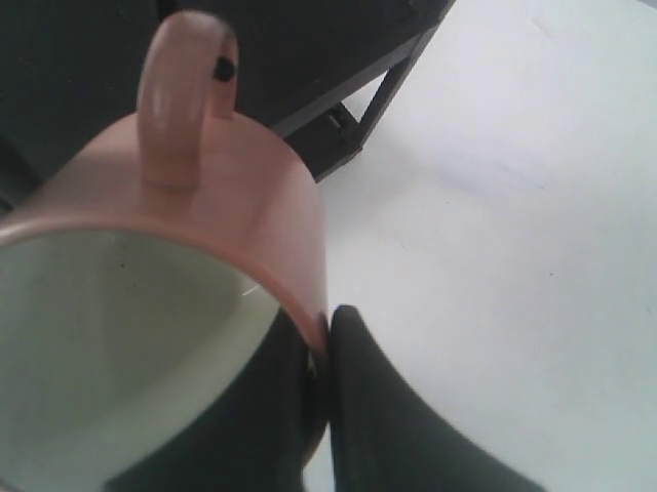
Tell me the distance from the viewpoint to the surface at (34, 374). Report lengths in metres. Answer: Roughly 0.130 metres
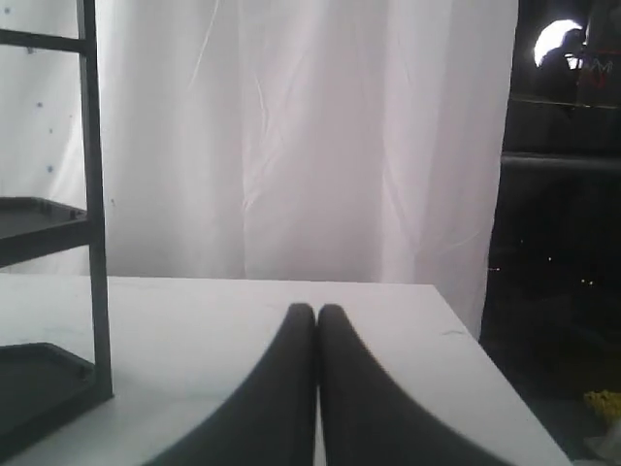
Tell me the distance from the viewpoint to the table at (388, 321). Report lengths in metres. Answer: Roughly 0.663 metres
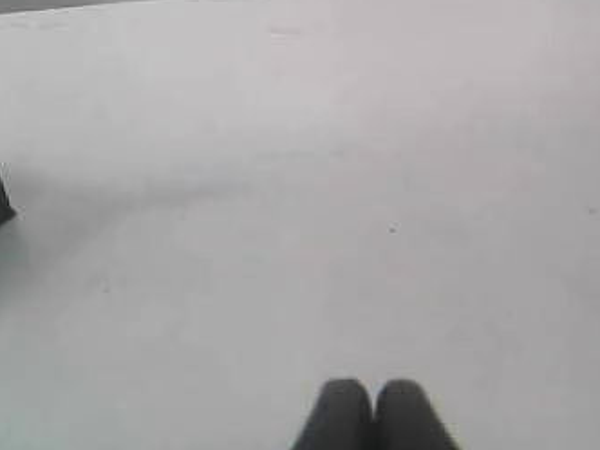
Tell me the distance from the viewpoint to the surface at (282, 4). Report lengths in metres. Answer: Roughly 0.686 metres
